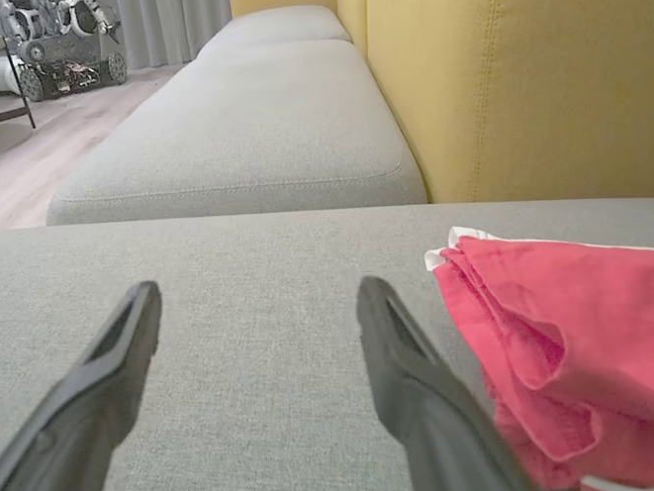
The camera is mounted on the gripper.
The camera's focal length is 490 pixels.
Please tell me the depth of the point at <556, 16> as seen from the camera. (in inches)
Its depth is about 20.3 in.
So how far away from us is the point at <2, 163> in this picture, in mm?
Maybe 1904 mm.
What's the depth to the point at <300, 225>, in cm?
It's about 45.7 cm away.
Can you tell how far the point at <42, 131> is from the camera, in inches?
Close to 91.1 in.
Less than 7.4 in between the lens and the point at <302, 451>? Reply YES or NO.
NO
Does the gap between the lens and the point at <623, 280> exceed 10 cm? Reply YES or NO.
YES
